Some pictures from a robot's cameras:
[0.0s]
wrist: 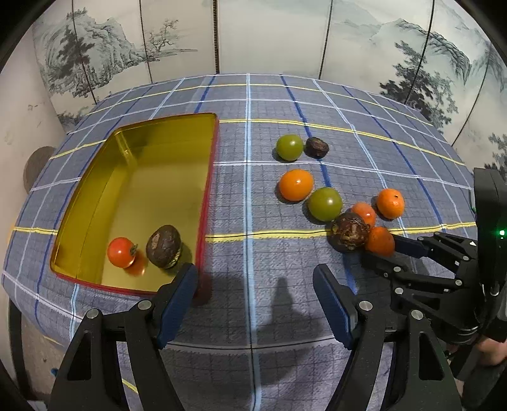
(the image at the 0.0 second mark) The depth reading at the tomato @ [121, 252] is 152 mm.
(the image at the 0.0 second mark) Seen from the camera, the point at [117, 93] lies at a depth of 478 mm.
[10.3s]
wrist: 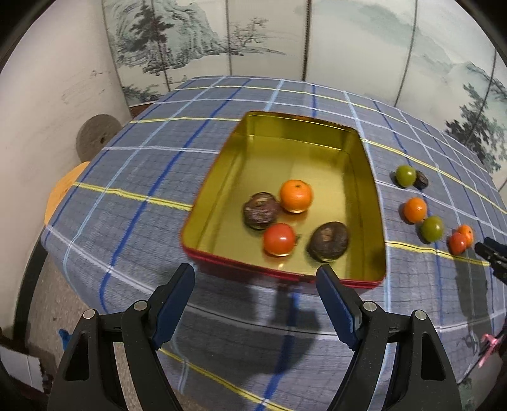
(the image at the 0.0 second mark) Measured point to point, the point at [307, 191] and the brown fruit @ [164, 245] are 153 mm apart.
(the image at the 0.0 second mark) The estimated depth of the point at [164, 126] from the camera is 248 mm.
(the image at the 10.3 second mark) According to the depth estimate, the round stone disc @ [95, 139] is 1029 mm from the camera.
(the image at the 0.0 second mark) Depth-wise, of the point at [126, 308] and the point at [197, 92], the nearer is the point at [126, 308].
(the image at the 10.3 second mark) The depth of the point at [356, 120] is 365 mm.
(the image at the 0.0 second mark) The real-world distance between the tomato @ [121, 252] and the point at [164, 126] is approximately 194 mm.
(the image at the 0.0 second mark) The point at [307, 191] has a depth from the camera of 203 mm.
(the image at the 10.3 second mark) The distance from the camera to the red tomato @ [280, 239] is 173 mm.
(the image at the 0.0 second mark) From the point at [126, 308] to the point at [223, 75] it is 619 mm.
